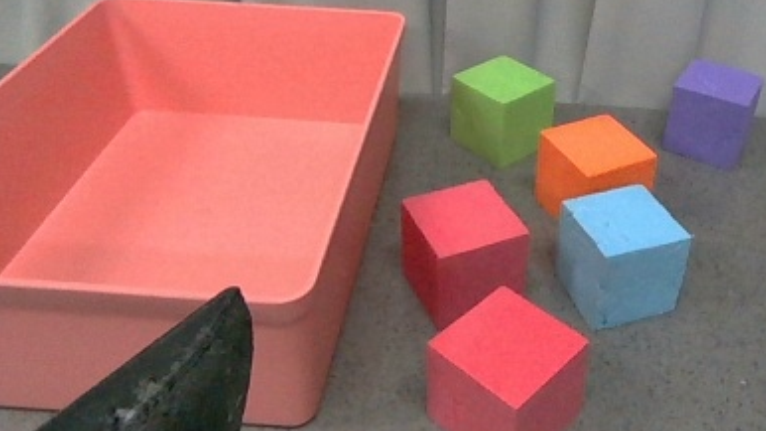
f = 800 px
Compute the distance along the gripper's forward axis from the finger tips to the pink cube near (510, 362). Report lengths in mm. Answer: 212 millimetres.
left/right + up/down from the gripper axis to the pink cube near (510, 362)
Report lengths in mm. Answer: 6 millimetres to the left and 207 millimetres down.
